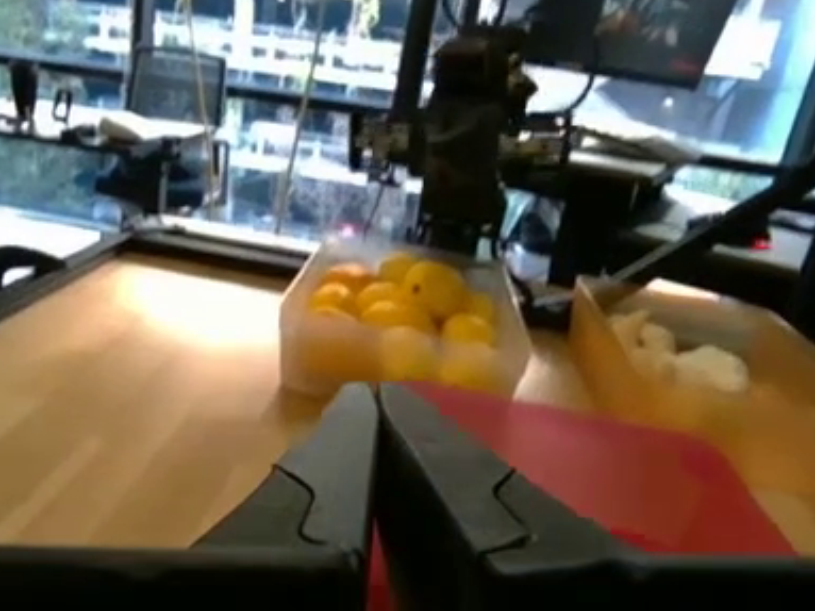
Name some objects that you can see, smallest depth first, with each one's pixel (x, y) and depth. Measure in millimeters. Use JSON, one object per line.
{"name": "yellow fruit", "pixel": [475, 367], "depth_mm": 494}
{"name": "yellow fruit", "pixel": [405, 354], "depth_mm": 502}
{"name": "clear plastic bin", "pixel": [318, 354], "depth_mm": 515}
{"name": "white food item", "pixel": [720, 369], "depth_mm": 562}
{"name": "yellow fruit", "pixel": [330, 294], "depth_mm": 600}
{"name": "white food item", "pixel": [656, 337], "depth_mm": 632}
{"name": "white food item", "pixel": [626, 328], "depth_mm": 634}
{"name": "yellow fruit", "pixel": [352, 275], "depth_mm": 670}
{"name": "black office chair", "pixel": [164, 81], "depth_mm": 3409}

